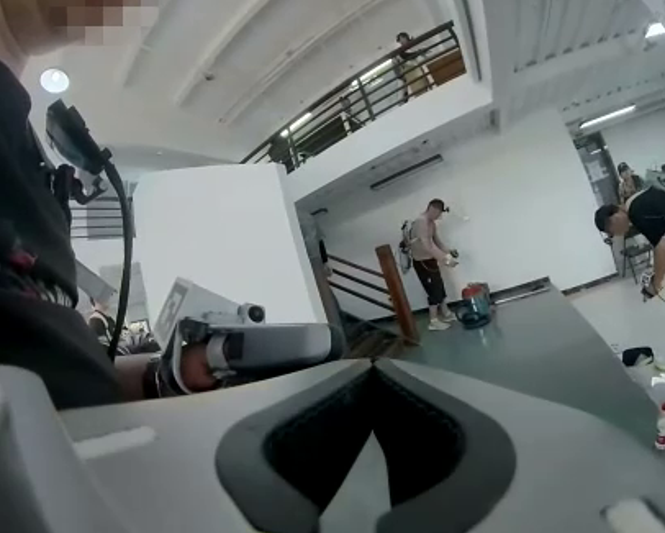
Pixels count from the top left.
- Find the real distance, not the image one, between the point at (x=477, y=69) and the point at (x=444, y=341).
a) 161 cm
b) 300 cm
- b
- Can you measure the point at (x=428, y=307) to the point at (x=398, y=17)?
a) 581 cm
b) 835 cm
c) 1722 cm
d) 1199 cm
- a
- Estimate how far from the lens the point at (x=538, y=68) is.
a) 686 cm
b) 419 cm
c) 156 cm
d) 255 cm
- c
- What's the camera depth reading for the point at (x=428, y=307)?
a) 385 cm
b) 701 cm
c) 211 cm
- a
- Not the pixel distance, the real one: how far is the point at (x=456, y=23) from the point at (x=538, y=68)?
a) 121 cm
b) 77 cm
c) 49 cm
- a
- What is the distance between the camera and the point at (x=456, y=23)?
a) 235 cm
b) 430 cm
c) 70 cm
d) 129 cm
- d
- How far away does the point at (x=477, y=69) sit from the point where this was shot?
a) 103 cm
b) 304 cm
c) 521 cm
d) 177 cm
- d
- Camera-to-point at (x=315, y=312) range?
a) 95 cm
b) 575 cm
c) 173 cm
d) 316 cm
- c
